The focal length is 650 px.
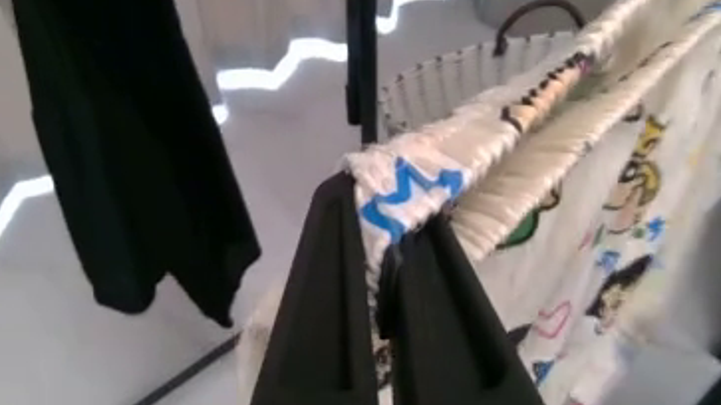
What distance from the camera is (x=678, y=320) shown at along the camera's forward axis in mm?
1238

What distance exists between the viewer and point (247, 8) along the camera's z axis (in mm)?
1458

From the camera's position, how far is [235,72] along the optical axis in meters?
1.573

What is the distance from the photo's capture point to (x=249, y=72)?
1.597 meters

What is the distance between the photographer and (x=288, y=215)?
138.3 centimetres

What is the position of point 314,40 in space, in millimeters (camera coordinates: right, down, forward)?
(-122, -415, 1673)

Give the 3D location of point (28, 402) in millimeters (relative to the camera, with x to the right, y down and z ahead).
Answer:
(-588, 354, 1095)

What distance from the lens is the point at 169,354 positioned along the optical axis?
1165 millimetres

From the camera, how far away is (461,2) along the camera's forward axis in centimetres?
189.1

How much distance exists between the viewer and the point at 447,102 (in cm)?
109.3

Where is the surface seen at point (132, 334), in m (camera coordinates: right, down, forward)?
(-0.432, 0.251, 1.187)

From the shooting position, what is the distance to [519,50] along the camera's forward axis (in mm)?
1060
